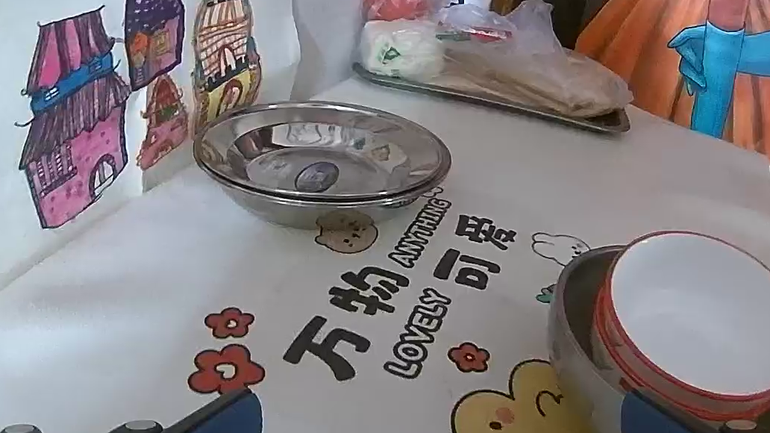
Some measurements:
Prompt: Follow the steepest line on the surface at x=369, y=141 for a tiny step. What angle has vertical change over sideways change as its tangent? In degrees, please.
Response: 32

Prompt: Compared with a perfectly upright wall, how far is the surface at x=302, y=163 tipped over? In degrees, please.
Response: 86

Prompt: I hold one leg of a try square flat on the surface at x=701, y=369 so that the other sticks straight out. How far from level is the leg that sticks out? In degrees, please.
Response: 85

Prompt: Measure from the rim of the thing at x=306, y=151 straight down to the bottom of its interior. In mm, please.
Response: 26

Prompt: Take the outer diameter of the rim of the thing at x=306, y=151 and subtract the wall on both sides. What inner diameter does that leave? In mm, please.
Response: 150

